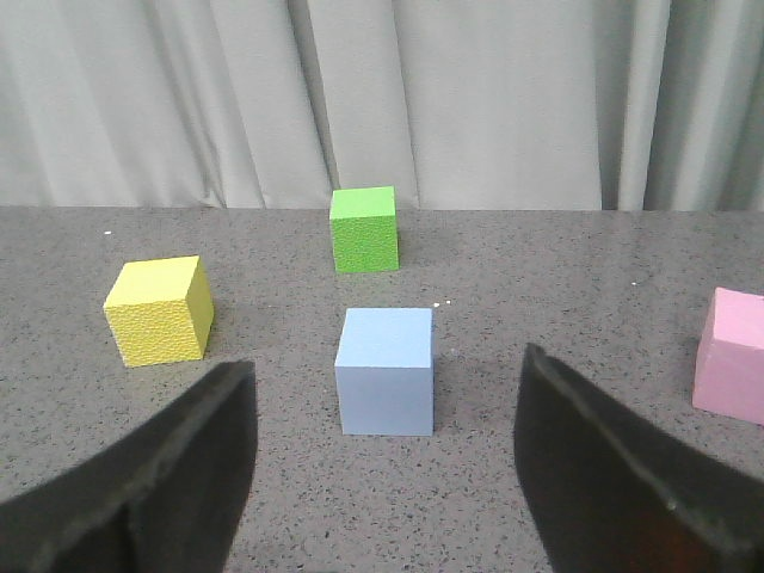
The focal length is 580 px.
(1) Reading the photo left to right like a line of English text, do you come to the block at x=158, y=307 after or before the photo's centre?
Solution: Before.
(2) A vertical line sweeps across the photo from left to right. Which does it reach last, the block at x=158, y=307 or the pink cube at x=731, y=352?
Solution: The pink cube.
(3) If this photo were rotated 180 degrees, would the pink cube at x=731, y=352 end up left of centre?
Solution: Yes.
